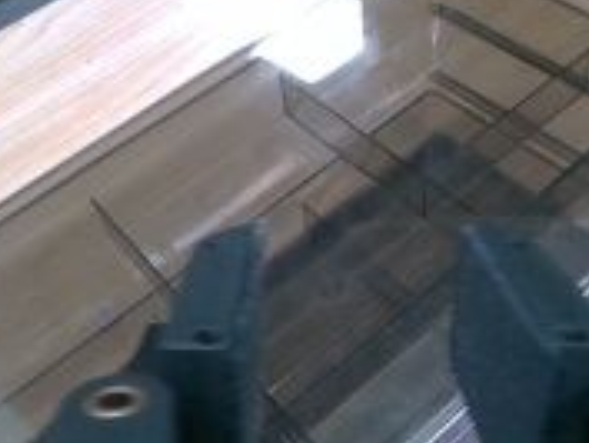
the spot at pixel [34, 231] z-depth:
8 inches
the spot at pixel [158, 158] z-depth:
8 inches
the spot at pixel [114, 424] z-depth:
3 inches
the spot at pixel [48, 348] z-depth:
8 inches
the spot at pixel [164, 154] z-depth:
8 inches
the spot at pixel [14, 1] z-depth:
57 inches
